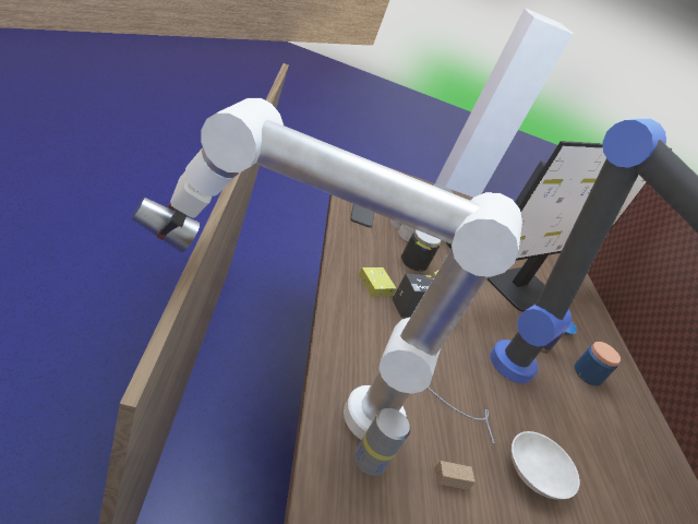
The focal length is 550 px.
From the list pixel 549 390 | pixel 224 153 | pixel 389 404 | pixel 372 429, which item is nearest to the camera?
pixel 224 153

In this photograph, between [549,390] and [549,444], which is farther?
[549,390]

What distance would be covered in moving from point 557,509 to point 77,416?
1.364 m

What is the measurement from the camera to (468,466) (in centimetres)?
106.6

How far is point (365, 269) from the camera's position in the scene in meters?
1.470

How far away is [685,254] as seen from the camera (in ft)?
5.154

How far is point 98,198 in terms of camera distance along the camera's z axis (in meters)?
2.505

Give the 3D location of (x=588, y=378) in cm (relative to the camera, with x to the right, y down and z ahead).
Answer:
(63.5, 30.8, 145.3)

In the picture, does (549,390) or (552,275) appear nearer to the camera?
(552,275)

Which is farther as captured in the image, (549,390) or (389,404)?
(549,390)

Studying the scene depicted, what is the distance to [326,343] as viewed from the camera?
1.237 m

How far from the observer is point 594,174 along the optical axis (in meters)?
1.458

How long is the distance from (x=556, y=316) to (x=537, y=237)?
1.060ft

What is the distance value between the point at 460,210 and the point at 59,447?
4.566 feet

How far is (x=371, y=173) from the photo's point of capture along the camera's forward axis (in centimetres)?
83.1

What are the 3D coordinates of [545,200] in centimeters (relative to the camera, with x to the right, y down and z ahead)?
(50.4, -15.8, 140.3)

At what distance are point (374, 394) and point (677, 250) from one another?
1113mm

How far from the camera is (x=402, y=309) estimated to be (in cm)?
139.9

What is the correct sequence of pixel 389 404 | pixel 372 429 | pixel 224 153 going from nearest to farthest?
pixel 224 153 → pixel 372 429 → pixel 389 404

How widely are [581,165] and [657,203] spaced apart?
545mm

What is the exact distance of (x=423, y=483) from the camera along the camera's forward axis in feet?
3.394

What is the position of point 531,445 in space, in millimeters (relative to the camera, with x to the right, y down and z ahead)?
(397, 399, 1189)

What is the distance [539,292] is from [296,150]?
1.164m
